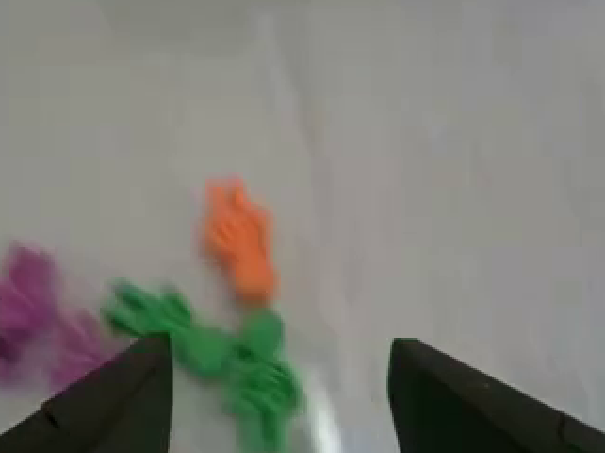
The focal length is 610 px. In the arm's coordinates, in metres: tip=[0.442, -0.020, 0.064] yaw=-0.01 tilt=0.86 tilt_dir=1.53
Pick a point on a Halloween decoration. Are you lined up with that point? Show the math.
Halloween decoration: at (212, 335)
Where the gripper would land if it went straight down: (258, 425)
Offset right in the picture ~ -0.011 m
Offset up in the picture ~ 0.022 m
Picture right, in the arm's axes = (cos(yaw), sin(yaw)) = (cos(-0.01), sin(-0.01)) = (1.000, -0.010)
Picture up, in the arm's axes = (-sin(yaw), cos(yaw)) = (0.010, 1.000)
Move = offset right * picture right + offset up * picture up = -0.011 * (1.000, -0.010) + 0.022 * (0.010, 1.000) = (-0.011, 0.022) m
New position = tip + move = (0.442, -0.020) + (-0.011, 0.022) = (0.431, 0.002) m
Length of the move = sqrt((-0.011)**2 + 0.022**2) = 0.025 m
Lined up (within 0.02 m)? 0.025 >= 0.02, so no
